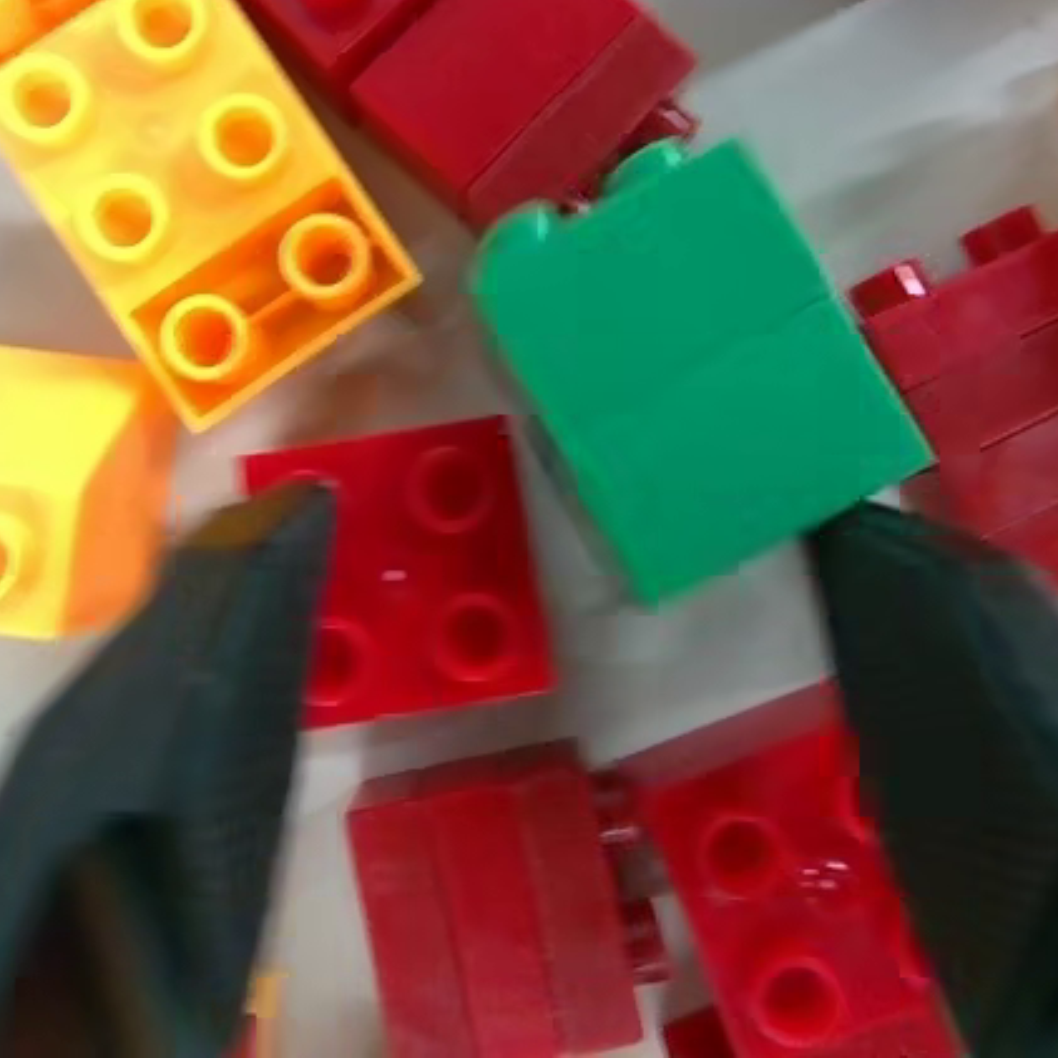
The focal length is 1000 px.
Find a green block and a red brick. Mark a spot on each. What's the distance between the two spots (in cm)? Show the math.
Green block: pixel (697, 368), depth ~ 9.2 cm
Red brick: pixel (403, 569), depth ~ 10.7 cm
Difference in the image plane ~ 3.5 cm
Depth difference = 10.7 - 9.2 = 1.5 cm
Distance = sqrt(difference in the image plane**2 + depth difference**2) = sqrt(3.5**2 + 1.5**2) = 3.8 cm
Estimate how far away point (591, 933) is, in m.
0.10
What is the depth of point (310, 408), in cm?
12.4
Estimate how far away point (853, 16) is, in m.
0.13
